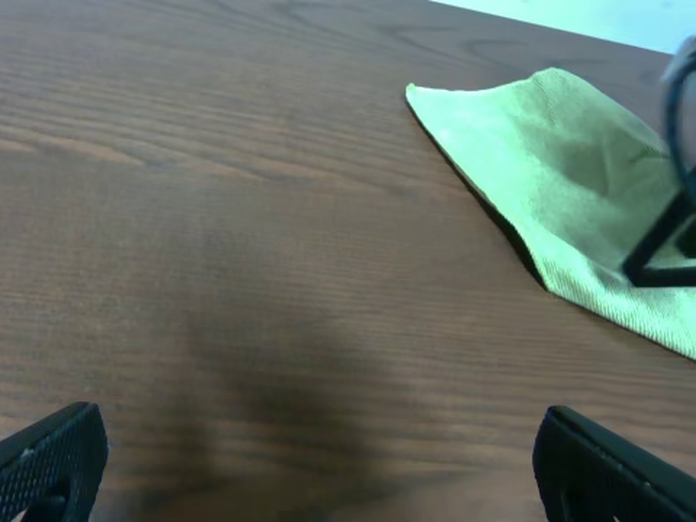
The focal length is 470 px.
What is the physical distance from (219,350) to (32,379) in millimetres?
80

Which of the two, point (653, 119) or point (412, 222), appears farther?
point (653, 119)

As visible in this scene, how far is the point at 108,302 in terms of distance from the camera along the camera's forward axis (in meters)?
0.22

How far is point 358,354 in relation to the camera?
0.798 feet

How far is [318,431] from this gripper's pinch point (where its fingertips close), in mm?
126

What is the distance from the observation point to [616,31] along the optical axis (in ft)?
2.14

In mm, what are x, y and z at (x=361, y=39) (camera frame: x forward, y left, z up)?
(460, -13, 216)

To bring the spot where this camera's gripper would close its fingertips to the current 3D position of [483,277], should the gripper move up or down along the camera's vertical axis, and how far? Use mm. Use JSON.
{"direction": "up", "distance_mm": 23}

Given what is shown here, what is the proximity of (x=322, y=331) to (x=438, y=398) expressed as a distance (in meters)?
0.07

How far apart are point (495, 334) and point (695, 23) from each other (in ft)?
2.15

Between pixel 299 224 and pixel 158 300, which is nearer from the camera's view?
pixel 158 300

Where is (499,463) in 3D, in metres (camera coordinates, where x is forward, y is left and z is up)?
(0.229, -0.072, -0.097)

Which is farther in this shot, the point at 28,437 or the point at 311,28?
the point at 311,28

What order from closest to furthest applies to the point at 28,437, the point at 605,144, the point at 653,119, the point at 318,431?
the point at 28,437 < the point at 318,431 < the point at 605,144 < the point at 653,119

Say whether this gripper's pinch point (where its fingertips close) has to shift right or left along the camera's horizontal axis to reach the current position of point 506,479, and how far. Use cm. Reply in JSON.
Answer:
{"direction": "right", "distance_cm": 8.2}

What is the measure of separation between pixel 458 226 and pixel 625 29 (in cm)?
52.6

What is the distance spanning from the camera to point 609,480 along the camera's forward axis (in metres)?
0.07

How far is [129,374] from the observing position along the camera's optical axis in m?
0.20

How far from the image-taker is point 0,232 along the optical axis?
22.7cm

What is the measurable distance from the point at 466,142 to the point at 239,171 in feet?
0.62

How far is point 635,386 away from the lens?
282mm

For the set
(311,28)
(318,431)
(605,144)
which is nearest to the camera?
(318,431)

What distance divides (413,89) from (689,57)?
208 millimetres

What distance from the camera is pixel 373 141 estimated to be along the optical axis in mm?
361

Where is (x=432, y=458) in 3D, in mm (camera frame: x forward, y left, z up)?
(221, -39, -92)

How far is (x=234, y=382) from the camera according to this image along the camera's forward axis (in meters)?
0.22

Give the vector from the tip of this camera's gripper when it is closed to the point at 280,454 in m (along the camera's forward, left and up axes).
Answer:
(0.107, 0.022, -0.050)
